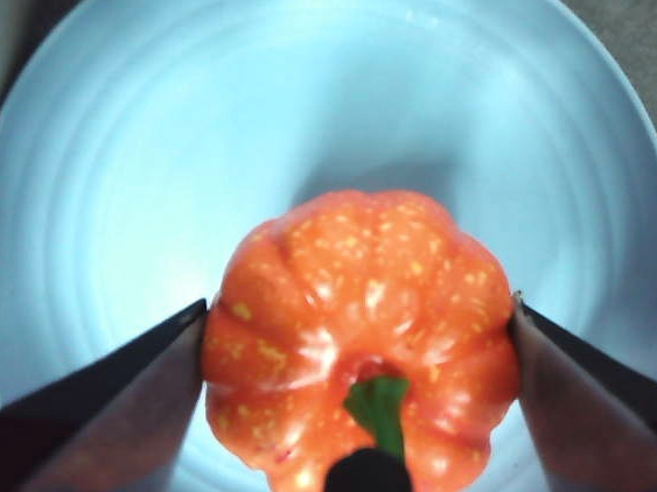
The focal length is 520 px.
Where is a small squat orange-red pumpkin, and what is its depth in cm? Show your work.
Position in the image: (358, 286)
Edges: (204, 341), (509, 341)
Span in the image = 509 - 204 = 305 px
Real span ~ 6.6 cm
Depth = focal length * real span / span in the image = 520 * 6.6 / 305 = 11.3 cm
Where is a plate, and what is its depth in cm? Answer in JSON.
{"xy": [247, 74], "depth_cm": 16.9}
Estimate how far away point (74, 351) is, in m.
0.173
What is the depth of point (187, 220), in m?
0.174
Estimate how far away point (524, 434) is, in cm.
16.7
